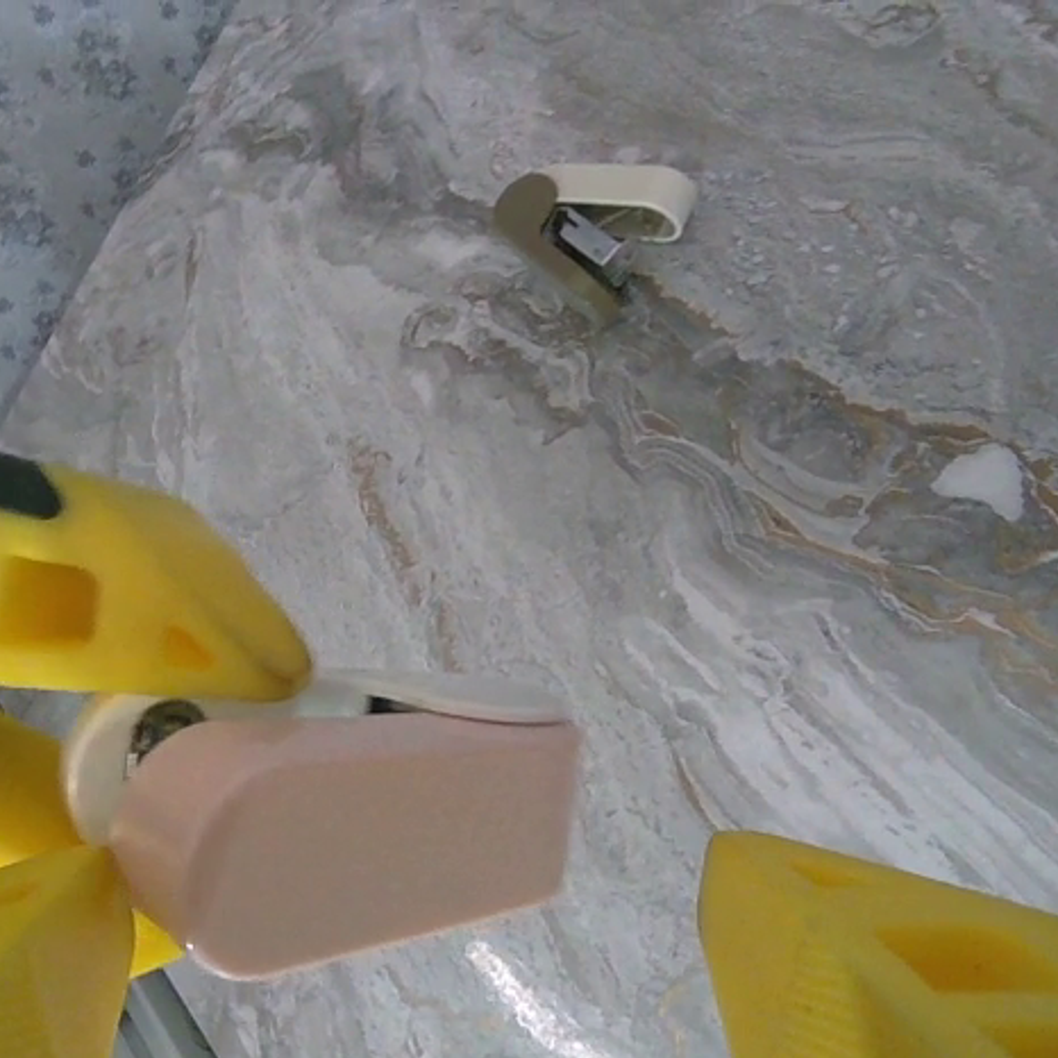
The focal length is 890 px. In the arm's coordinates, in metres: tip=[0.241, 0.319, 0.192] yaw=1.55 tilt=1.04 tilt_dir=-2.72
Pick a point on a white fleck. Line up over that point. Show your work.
White fleck: pixel (981, 475)
Spot straight below the gripper: (417, 881)
Error right in the picture ≈ 0.061 m
Error up in the picture ≈ 0.105 m
Picture right, in the arm's axes = (cos(yaw), sin(yaw)) = (cos(1.55), sin(1.55)) = (0.021, 1.000)
Picture up, in the arm's axes = (-sin(yaw), cos(yaw)) = (-1.000, 0.021)
Move = error right · picture right + error up · picture up = 0.061 · (0.021, 1.000) + 0.105 · (-1.000, 0.021) = (-0.104, 0.063) m
New position = tip + move = (0.241, 0.319) + (-0.104, 0.063) = (0.137, 0.382) m
Distance to move = √((-0.104)² + 0.063²) = 0.122 m
Lined up before moving (within 0.02 m)? 0.122 ≥ 0.02, so no
